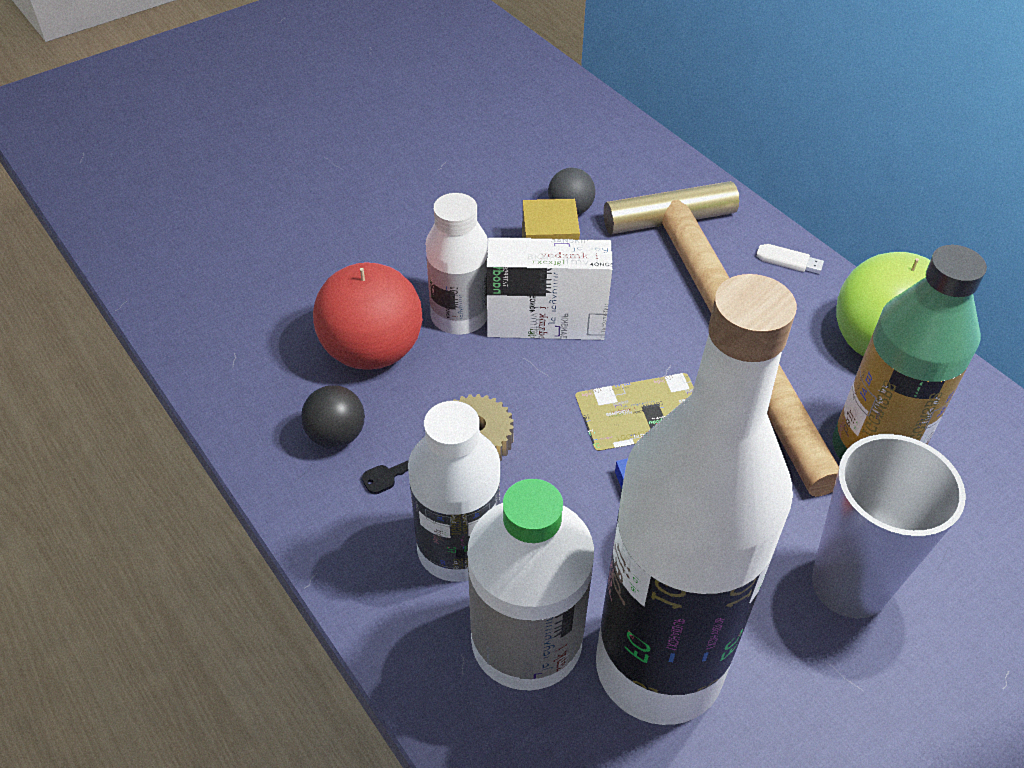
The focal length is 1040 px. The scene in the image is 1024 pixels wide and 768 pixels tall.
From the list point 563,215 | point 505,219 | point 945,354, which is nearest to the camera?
point 945,354

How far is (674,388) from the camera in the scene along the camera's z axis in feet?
2.474

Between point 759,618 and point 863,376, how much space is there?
0.549ft

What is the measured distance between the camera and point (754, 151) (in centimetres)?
127.1

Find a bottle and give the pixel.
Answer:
(457, 266)

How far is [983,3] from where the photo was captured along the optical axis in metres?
0.938

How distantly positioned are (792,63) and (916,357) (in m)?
0.645

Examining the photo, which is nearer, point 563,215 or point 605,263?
point 605,263

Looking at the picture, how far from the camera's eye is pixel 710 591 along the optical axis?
476mm

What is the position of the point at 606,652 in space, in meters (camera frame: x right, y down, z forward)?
(0.053, 0.149, 0.578)

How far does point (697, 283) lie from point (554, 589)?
35.5 centimetres

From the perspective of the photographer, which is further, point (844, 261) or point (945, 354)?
point (844, 261)

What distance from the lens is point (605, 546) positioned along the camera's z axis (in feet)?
2.190

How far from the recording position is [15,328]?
198.3cm

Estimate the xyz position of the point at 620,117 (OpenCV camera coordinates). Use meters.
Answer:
(0.101, -0.249, 0.971)

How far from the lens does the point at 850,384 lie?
759 mm

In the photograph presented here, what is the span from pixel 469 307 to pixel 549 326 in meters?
0.061

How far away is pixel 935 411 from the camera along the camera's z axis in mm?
650
